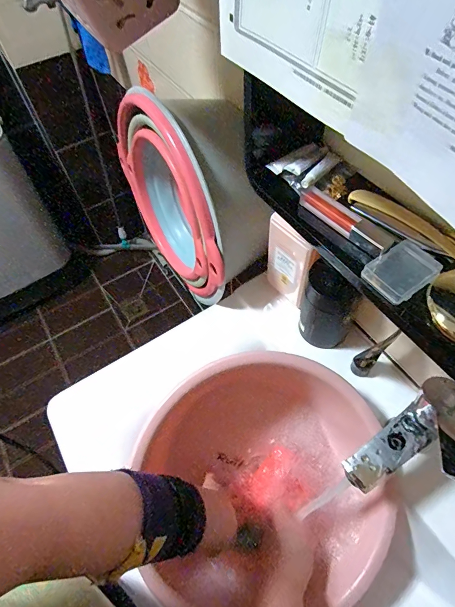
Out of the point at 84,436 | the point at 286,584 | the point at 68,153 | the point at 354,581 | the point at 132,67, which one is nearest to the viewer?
the point at 286,584

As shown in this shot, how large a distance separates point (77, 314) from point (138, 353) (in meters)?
1.298

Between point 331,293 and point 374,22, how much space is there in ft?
1.190

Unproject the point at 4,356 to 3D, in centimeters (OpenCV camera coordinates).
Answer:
(-106.8, 25.2, 171.0)

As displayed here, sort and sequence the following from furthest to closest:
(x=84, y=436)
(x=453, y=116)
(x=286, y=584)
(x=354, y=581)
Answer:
1. (x=84, y=436)
2. (x=354, y=581)
3. (x=286, y=584)
4. (x=453, y=116)

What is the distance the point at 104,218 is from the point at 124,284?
35.1cm

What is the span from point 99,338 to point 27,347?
33.2cm

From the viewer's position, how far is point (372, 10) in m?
0.183

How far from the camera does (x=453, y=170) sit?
17.8cm

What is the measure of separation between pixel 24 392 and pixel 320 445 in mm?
1601

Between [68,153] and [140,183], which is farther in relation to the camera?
[68,153]

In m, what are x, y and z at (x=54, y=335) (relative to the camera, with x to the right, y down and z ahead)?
(-0.843, 0.154, 1.746)

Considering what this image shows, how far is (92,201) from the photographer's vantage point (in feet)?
5.716

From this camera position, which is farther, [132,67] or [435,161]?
[132,67]

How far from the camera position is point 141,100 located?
546 millimetres

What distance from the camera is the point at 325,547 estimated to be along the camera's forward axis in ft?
1.665

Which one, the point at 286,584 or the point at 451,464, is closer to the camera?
the point at 451,464

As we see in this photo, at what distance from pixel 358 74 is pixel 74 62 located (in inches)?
53.70

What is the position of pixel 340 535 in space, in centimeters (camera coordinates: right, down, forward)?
(16.0, 32.9, 50.7)

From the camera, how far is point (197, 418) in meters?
0.579

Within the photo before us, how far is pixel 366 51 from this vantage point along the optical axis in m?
0.196

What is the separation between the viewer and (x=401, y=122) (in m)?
0.193

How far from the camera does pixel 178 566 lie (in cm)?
45.4
